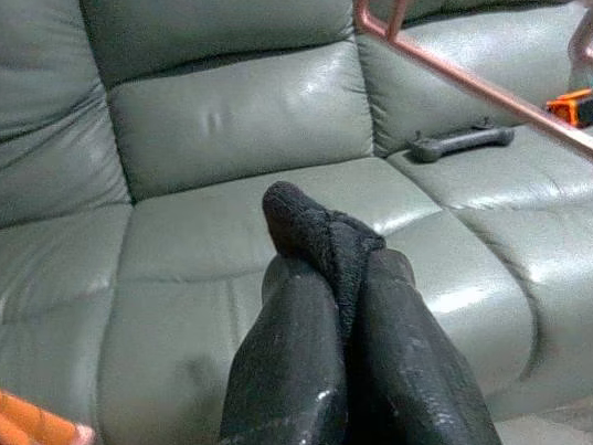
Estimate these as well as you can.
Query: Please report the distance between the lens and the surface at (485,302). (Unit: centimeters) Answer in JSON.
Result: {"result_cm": 55.5}
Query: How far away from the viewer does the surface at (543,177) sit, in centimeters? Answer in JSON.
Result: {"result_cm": 77.8}
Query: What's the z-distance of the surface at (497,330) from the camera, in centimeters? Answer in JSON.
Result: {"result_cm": 54.9}
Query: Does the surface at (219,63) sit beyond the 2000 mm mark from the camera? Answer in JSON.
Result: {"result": false}
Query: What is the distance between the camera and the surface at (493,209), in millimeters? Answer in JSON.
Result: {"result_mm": 719}
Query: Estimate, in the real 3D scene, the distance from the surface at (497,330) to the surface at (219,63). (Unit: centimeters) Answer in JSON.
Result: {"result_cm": 70.3}
